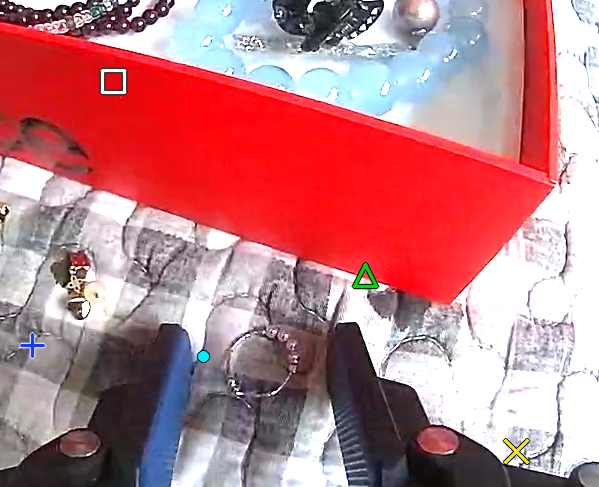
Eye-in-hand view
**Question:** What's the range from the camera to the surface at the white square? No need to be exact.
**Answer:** 10 cm

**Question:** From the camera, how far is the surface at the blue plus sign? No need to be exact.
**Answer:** 12 cm

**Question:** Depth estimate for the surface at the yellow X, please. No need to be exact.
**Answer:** 12 cm

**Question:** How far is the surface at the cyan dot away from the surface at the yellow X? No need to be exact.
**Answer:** 8 cm

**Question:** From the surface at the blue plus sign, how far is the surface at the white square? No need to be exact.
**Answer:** 7 cm

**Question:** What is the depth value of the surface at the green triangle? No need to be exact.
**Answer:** 14 cm

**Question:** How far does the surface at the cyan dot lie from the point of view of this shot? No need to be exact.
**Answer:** 13 cm

